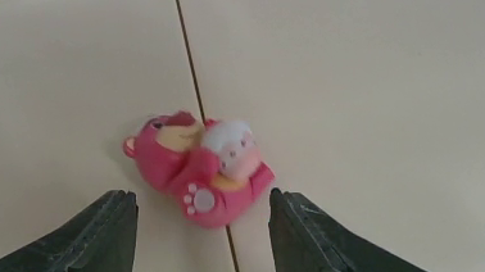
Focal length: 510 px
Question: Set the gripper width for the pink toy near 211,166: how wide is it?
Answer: about 5.1 centimetres

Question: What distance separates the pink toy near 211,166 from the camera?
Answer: about 19.0 centimetres

